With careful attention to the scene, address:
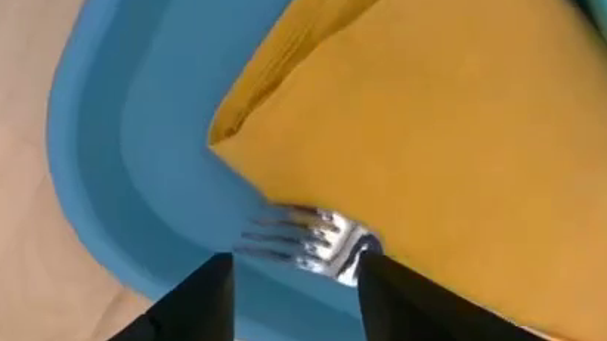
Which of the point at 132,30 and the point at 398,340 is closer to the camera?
the point at 398,340

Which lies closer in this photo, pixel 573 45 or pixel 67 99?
pixel 67 99

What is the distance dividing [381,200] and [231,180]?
0.182ft

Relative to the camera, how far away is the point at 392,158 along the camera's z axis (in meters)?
0.174

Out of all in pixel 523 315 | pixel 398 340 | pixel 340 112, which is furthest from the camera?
pixel 523 315

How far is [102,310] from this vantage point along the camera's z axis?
18.2cm

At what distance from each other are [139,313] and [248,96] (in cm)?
9.9

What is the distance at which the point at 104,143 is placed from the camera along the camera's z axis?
0.528 feet

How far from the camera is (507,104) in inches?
6.80

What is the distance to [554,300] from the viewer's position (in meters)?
0.194

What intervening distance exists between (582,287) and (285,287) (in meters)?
0.114

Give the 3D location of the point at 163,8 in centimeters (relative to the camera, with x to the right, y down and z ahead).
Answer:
(-4.8, -5.5, 15.9)

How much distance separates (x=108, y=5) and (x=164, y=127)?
4.7 cm

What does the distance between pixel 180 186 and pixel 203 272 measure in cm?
8.8

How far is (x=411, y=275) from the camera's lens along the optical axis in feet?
0.305

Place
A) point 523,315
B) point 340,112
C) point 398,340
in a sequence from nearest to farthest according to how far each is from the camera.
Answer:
point 398,340 → point 340,112 → point 523,315

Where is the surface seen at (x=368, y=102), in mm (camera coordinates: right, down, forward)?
(21, -23, 164)

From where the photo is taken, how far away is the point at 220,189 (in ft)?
0.583

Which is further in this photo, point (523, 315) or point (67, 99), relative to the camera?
point (523, 315)

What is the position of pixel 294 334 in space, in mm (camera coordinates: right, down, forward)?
(-4, 62, 180)

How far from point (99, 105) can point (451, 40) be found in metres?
0.117

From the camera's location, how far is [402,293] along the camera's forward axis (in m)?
0.084

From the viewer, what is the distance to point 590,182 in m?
0.184
